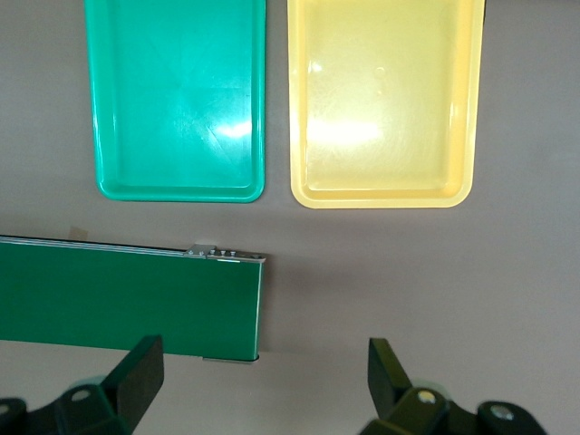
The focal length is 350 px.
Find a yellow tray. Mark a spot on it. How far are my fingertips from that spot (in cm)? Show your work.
Where the fingertips would meet: pixel (269, 346), depth ~ 16.4 cm
Yellow tray: pixel (384, 100), depth ~ 51.7 cm
Ahead = object depth - fingertip depth = 51.7 - 16.4 = 35.3 cm
Right of the fingertips ~ 14.7 cm
Down from the fingertips ~ -23.5 cm
Total distance = sqrt(ahead**2 + right**2 + down**2) = sqrt(35.3**2 + 14.7**2 + (-23.5)**2) = 44.9 cm
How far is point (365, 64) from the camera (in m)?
0.51
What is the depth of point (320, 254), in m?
0.56
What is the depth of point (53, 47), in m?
0.52
